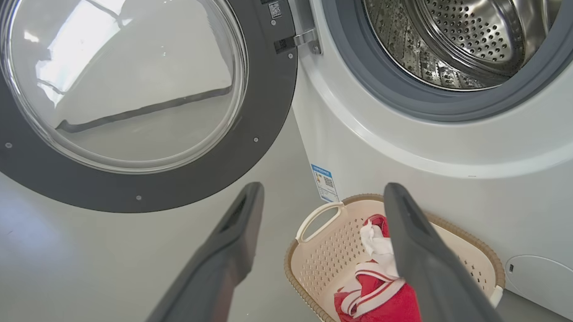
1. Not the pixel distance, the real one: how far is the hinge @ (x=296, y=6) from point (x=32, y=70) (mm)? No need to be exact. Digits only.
336
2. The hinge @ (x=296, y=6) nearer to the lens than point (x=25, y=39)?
nope
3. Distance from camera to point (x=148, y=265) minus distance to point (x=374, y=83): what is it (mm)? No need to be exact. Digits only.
313
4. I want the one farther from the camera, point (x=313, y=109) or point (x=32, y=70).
point (x=313, y=109)
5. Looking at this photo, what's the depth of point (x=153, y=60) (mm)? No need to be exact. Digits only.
379
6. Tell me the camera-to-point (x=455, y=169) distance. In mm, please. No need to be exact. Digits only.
399
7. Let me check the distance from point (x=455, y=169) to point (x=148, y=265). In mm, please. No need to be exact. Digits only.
698
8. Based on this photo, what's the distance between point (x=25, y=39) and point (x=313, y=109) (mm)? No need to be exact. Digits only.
402
